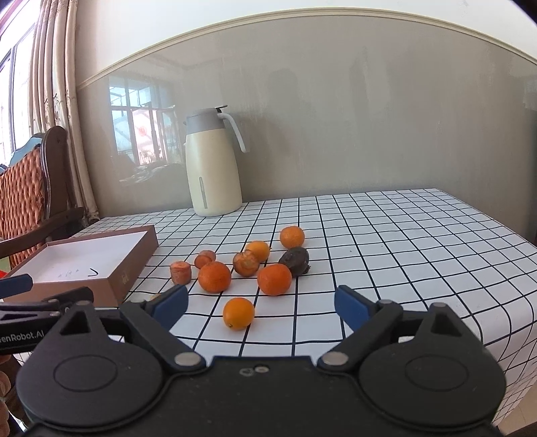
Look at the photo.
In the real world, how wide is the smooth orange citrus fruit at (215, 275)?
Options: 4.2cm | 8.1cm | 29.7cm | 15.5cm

4.2cm

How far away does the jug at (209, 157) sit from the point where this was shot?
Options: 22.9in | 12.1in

22.9in

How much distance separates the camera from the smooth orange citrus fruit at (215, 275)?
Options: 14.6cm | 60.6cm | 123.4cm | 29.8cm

29.8cm

